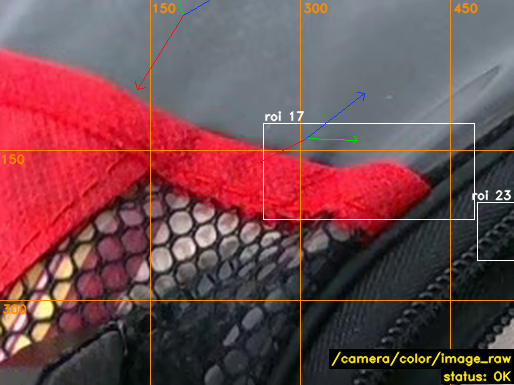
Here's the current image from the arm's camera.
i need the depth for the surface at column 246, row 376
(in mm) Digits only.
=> 89
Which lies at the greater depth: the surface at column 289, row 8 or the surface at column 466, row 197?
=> surface at column 289, row 8
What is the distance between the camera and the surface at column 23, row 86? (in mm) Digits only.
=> 122
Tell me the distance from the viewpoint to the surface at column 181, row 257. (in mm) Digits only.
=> 103
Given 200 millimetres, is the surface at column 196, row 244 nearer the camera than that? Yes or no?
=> Yes
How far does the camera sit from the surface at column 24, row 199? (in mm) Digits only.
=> 111
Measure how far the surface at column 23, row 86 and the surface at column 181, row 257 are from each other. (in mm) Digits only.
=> 42
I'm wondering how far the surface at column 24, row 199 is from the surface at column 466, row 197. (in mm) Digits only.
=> 64
